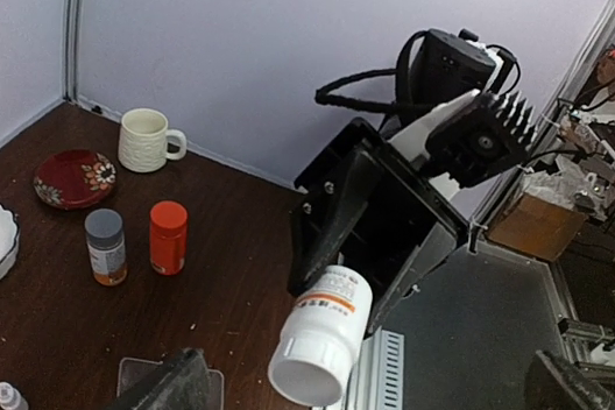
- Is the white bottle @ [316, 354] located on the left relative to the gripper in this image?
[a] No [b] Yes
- [b]
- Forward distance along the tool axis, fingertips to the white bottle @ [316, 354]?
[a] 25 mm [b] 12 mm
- [a]
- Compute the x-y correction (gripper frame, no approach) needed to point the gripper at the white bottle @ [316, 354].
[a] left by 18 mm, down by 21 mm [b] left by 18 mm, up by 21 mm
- [a]
